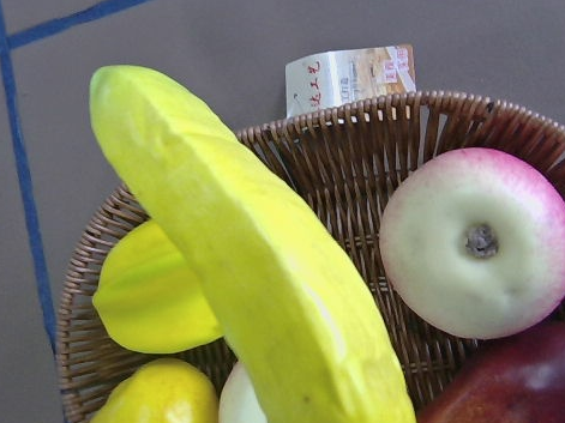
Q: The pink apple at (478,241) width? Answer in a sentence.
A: To grasp the pink apple at (478,241), the gripper must open about 7.8 cm.
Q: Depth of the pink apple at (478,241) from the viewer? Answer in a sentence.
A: The camera sees the pink apple at (478,241) at a depth of 21.9 cm.
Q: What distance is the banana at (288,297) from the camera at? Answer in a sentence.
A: Relative to the camera, the banana at (288,297) sits at a depth of 11.6 cm.
